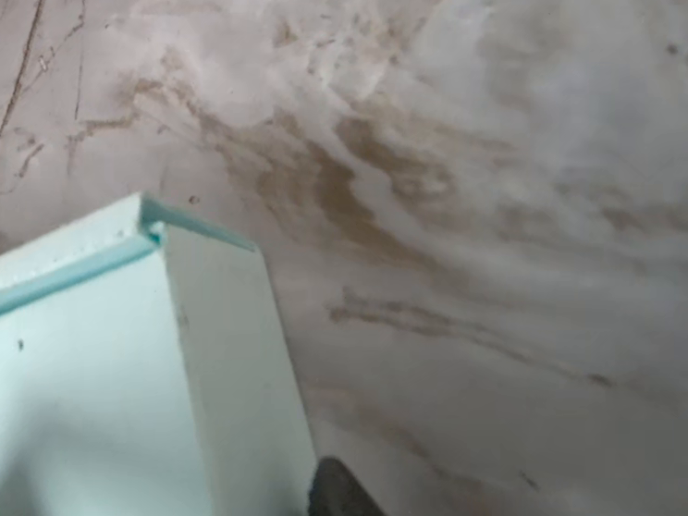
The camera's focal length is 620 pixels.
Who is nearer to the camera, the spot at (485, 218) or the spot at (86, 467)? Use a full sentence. From the camera's viewpoint, the closer of the spot at (485, 218) and the spot at (86, 467) is the spot at (86, 467).
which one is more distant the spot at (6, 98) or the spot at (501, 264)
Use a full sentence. Checking the spot at (6, 98) against the spot at (501, 264), the farther from the camera turns out to be the spot at (6, 98).
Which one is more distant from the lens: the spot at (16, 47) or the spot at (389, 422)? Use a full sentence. Between the spot at (16, 47) and the spot at (389, 422), the one lying at greater depth is the spot at (16, 47).
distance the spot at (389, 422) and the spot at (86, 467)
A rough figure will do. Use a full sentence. The estimated distance from the spot at (86, 467) to the spot at (389, 422) is 2 inches.
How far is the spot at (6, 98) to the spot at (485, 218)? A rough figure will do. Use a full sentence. The spot at (6, 98) and the spot at (485, 218) sit about 5 inches from each other.
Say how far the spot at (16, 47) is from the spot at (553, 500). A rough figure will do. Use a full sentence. The actual distance between the spot at (16, 47) and the spot at (553, 500) is close to 6 inches.
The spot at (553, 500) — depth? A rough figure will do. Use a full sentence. The spot at (553, 500) lies at roughly 4 inches from the camera.
